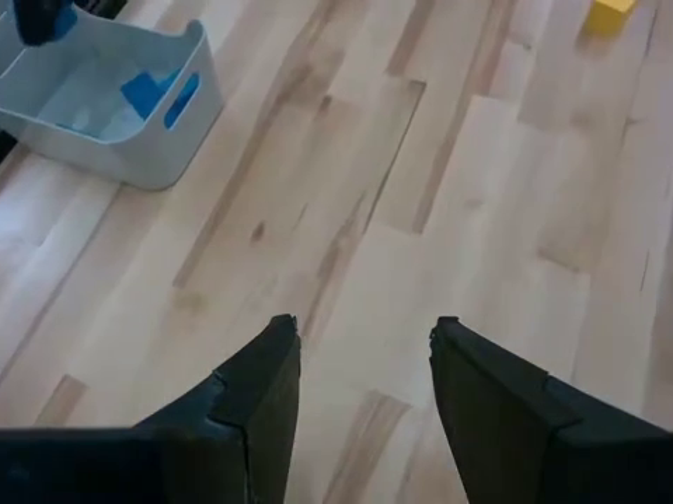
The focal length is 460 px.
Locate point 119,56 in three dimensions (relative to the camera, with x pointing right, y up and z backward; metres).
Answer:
(-0.223, 0.201, -0.460)

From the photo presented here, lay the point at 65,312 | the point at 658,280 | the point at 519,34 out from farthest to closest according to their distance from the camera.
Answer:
the point at 519,34, the point at 65,312, the point at 658,280

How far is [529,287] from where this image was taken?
1.136 ft

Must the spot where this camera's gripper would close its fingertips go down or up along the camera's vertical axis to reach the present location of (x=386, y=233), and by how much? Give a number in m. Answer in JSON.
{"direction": "up", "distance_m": 0.036}

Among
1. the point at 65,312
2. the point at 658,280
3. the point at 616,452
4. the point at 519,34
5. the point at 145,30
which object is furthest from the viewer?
the point at 519,34

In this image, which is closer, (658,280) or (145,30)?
(658,280)

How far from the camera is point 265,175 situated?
405 millimetres

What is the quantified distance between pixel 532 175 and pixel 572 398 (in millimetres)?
354

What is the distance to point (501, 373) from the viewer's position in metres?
0.076

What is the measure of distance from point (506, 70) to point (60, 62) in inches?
17.50

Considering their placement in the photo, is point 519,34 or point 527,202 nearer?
point 527,202

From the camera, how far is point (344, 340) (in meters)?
0.340

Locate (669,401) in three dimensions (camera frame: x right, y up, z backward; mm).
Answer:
(224, -101, -308)

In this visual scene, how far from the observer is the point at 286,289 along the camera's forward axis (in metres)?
0.360

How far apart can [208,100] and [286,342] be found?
14.72 inches

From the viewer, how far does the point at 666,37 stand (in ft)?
1.430

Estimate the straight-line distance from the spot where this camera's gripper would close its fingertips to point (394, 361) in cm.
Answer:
23.2

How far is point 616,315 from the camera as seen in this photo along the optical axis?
33.3 cm

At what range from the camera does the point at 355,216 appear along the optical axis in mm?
382

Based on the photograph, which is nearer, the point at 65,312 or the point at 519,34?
the point at 65,312

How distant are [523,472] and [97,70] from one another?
538 mm

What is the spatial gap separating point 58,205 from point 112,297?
4.53 inches

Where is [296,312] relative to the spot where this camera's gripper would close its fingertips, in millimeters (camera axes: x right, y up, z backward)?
(-38, -27, -242)

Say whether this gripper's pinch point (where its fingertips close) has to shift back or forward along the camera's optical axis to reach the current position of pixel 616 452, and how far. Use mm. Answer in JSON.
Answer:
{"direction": "back", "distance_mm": 62}

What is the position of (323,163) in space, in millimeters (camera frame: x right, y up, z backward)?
(-12, 79, -406)

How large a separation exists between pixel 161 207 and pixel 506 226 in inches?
11.58

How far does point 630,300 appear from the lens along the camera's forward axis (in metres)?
0.337
